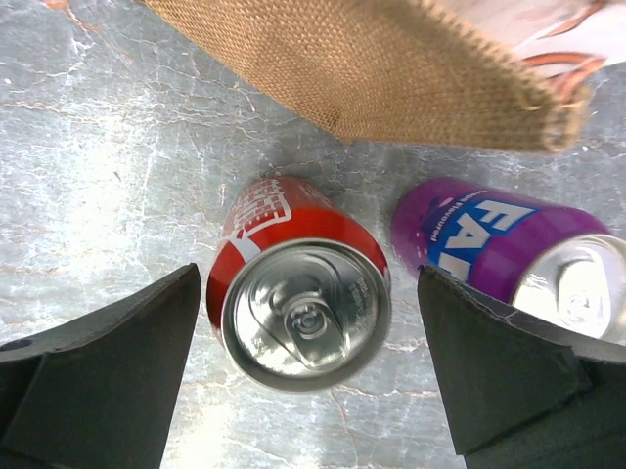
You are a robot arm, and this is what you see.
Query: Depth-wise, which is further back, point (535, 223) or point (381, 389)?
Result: point (381, 389)
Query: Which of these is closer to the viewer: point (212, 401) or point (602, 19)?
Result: point (602, 19)
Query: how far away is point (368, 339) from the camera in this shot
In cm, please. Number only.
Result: 12.7
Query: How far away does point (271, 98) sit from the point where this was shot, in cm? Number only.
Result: 20.8
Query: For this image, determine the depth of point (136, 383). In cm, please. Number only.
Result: 9.6
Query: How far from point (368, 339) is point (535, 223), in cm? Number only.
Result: 7.4
